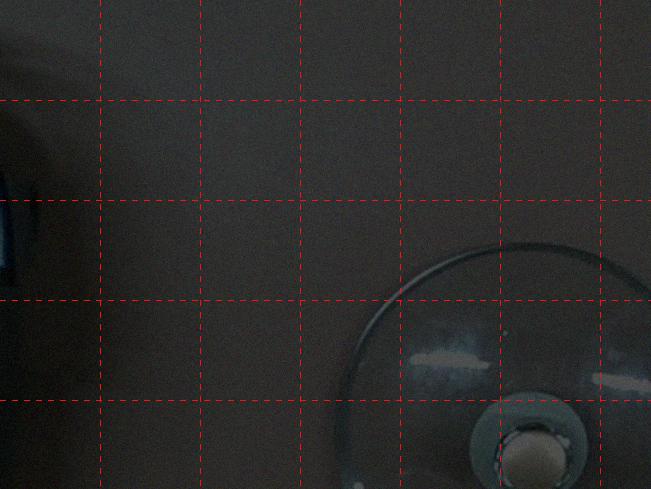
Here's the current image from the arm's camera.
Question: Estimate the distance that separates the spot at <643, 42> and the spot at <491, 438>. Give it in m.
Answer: 0.254

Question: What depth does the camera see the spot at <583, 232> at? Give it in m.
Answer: 0.501

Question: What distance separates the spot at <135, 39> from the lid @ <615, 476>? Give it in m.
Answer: 0.399

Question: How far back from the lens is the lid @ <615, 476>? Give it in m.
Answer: 0.499

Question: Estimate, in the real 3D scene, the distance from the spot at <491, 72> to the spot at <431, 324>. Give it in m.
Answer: 0.157

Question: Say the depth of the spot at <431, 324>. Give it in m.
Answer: 0.514

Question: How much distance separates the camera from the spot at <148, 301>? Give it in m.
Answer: 0.538

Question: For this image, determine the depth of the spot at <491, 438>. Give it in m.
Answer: 0.468

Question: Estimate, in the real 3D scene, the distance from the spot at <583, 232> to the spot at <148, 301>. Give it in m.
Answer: 0.273

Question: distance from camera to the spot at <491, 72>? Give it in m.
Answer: 0.507

